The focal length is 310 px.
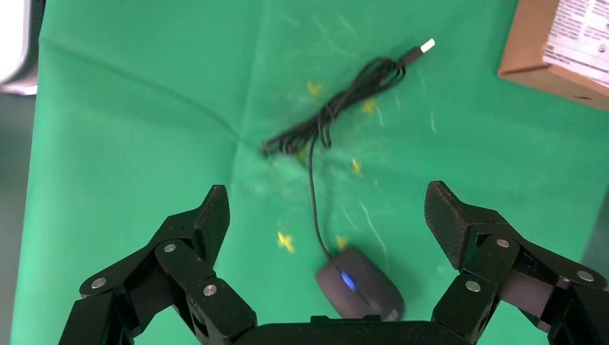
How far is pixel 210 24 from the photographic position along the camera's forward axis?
0.257m

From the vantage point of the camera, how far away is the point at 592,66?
332mm

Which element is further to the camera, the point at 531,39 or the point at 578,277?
the point at 531,39

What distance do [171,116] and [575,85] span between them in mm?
361

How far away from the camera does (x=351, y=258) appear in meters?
0.315

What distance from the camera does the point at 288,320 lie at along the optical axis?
0.324 m

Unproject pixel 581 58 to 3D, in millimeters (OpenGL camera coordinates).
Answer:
(291, 124, -328)

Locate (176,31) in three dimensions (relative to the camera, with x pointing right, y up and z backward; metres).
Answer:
(-0.106, 0.117, -0.254)

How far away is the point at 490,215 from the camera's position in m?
0.118

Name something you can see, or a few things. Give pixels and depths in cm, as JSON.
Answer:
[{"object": "blue wheel", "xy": [347, 279], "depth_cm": 31.2}]

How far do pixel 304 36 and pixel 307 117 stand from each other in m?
0.070

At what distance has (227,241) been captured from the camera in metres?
0.294

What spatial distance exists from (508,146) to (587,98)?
3.42 inches

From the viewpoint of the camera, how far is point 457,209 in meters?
0.122

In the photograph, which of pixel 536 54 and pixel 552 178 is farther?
pixel 552 178

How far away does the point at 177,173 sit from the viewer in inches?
10.78

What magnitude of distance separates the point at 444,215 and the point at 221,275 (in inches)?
9.17

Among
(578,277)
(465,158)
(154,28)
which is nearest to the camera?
(578,277)
